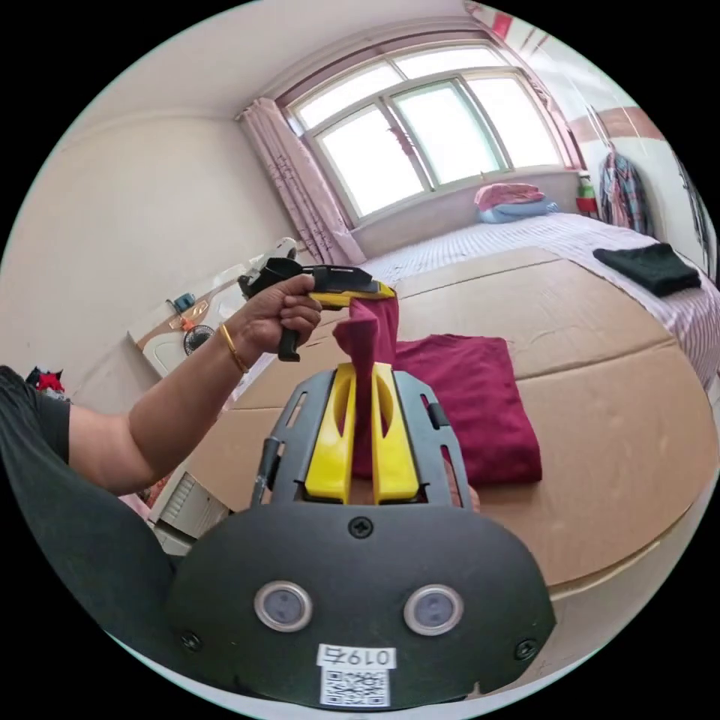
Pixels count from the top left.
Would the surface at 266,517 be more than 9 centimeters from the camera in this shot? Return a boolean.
False
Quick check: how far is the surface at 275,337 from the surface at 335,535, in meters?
0.217
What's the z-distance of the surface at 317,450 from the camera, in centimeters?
7.2
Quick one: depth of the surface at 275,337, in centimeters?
22.4
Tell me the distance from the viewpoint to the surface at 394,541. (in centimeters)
4.1
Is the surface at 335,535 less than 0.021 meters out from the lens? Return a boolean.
False
